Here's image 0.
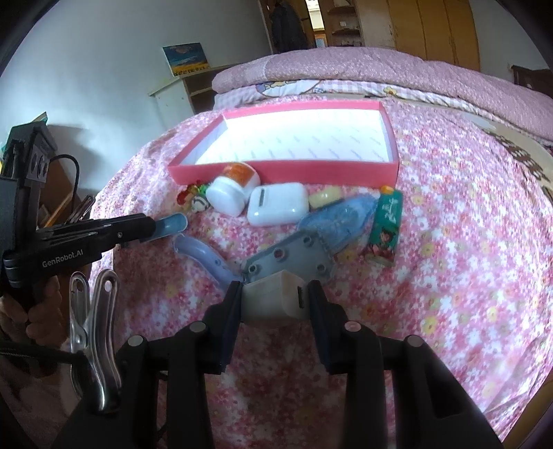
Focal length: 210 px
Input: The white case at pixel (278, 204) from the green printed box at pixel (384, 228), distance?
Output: Best guess: 3.5 inches.
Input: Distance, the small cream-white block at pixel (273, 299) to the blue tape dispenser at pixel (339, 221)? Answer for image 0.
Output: Roughly 3.6 inches.
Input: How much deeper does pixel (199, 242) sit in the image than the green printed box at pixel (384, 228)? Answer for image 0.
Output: Pixel (199, 242) is farther by 0.9 inches.
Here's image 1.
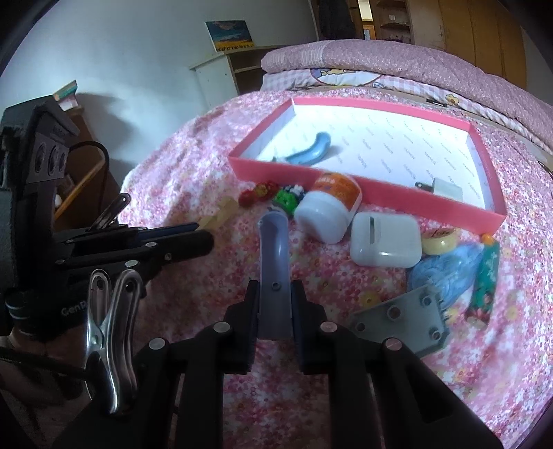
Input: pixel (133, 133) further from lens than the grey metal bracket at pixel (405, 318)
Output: yes
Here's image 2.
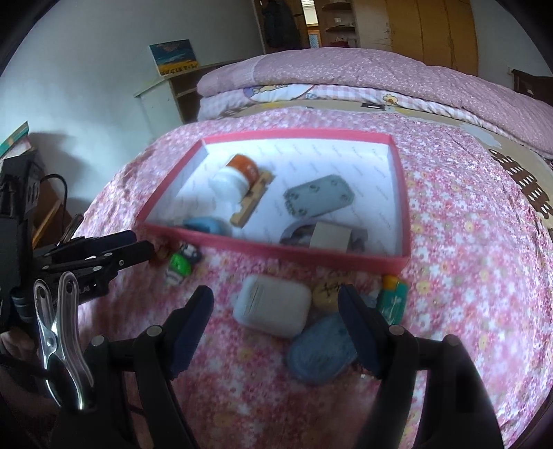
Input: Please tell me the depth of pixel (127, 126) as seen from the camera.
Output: Looks like 43.2 inches.
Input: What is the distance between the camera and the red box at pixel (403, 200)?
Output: I'd estimate 6.5 inches.
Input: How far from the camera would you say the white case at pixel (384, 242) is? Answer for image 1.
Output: It's roughly 5.2 inches from the lens.
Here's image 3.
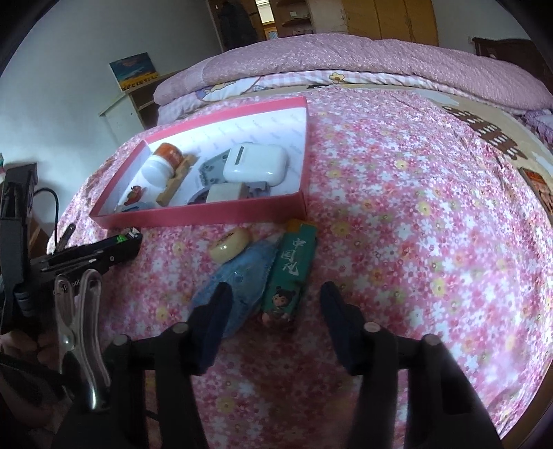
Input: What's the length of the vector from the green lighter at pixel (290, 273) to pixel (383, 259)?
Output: ~2.4 inches
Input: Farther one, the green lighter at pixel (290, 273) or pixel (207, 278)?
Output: Looks like pixel (207, 278).
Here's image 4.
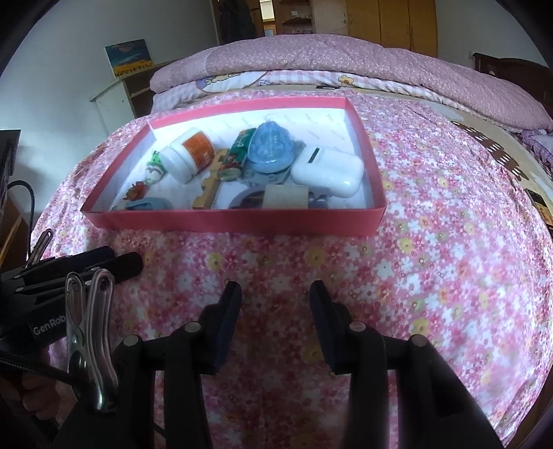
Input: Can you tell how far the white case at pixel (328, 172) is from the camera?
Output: That's 5.8 inches.
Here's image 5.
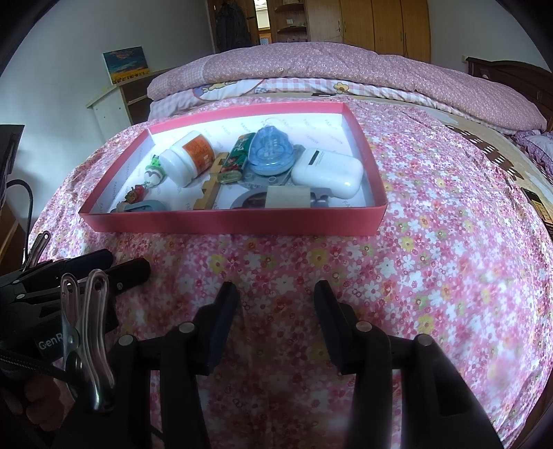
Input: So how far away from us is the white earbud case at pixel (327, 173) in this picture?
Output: Roughly 5.9 inches from the viewpoint.
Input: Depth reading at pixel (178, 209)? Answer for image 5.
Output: The camera is 6.8 inches from pixel (178, 209).
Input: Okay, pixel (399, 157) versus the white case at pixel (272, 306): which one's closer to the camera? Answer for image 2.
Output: The white case at pixel (272, 306) is nearer.
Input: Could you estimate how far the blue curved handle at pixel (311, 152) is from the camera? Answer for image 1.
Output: 8.4 inches.
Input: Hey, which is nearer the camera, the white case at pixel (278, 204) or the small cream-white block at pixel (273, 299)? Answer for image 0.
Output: It looks like the small cream-white block is nearer.
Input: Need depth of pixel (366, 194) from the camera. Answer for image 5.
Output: Roughly 6.0 inches.
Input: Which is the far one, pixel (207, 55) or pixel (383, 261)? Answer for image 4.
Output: The farther one is pixel (207, 55).
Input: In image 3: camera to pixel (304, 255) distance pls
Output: The camera is 5.4 inches from pixel (304, 255).
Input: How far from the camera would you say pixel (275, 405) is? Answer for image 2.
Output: 4.5 inches or so.
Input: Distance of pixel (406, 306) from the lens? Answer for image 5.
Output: It's 4.3 inches away.
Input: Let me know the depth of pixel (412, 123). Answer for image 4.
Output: Approximately 11.2 inches.
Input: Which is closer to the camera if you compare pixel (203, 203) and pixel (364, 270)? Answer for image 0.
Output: Should be pixel (364, 270).
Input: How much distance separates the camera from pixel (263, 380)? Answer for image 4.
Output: It's 3.8 inches away.
